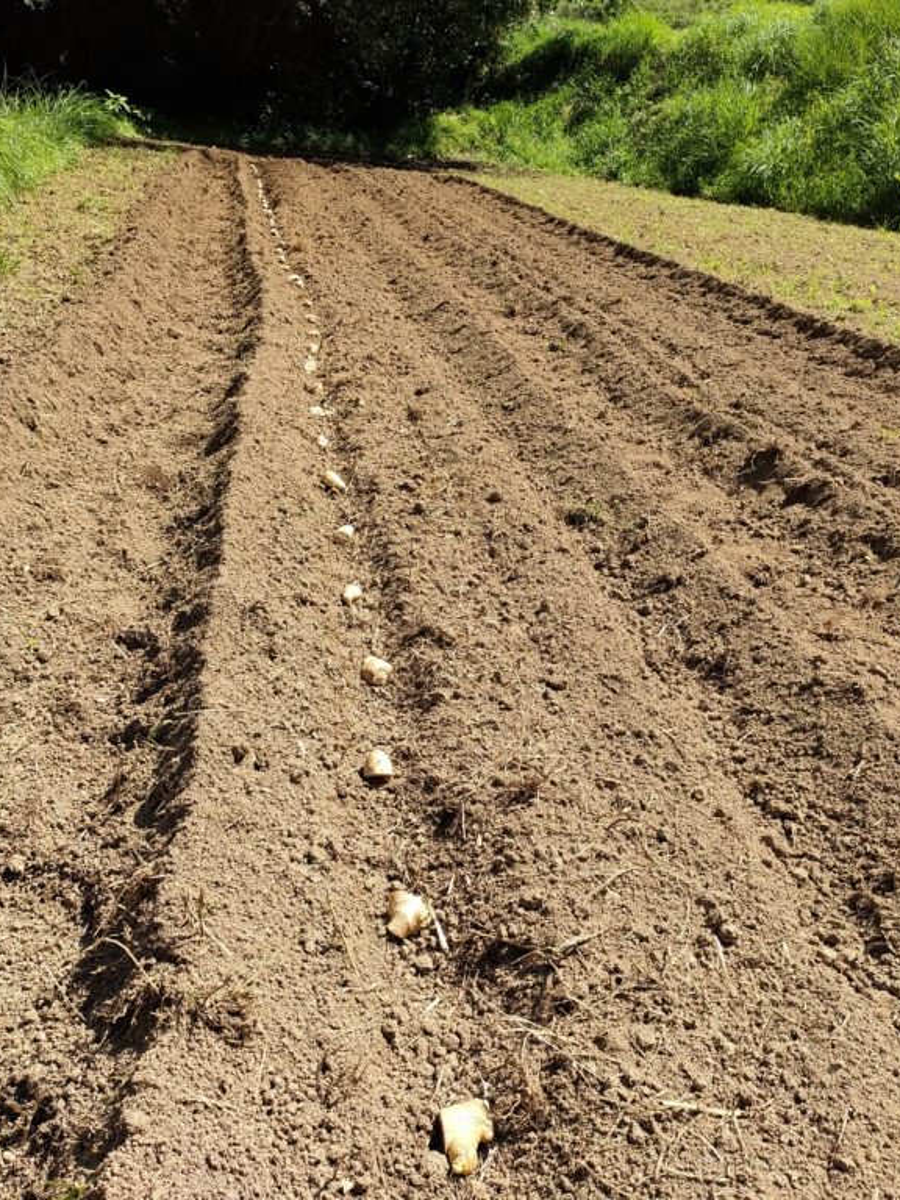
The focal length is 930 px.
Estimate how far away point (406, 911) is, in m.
2.217
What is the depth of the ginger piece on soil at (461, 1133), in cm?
178.3
